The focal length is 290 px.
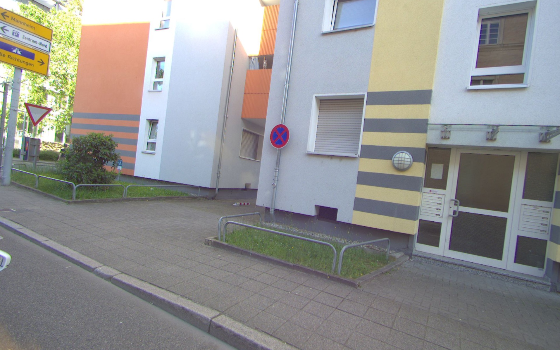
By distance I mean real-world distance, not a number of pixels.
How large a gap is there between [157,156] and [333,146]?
931 cm

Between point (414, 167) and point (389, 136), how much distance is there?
31.9 inches

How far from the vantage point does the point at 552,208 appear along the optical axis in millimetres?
4975

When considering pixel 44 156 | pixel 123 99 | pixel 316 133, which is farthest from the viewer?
pixel 44 156

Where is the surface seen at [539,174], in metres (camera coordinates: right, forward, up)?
(4.57, 5.05, 0.01)

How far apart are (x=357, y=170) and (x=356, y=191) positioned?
0.45 metres

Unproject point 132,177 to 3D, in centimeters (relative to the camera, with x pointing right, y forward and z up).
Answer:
(-723, 1415, -13)

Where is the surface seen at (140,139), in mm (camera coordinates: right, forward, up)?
(-6598, 13761, 1602)

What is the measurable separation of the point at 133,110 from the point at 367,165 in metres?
12.2

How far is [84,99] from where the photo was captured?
1576 centimetres

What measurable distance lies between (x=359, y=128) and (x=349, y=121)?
32 centimetres

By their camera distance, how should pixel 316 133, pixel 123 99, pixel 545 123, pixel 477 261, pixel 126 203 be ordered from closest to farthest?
pixel 545 123
pixel 477 261
pixel 316 133
pixel 126 203
pixel 123 99

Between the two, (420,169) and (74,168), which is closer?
(420,169)

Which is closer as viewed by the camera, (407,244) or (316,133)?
(407,244)

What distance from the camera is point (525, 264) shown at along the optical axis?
5117mm

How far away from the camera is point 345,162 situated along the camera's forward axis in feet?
21.2

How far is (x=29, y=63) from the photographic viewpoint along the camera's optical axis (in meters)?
9.71

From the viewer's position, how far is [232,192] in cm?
1364

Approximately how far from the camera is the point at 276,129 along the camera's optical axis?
23.7 feet

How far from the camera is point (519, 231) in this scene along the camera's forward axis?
17.0 ft

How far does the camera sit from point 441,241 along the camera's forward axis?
5.72 meters

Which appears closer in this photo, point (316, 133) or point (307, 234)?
point (307, 234)

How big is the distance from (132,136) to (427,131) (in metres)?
13.1
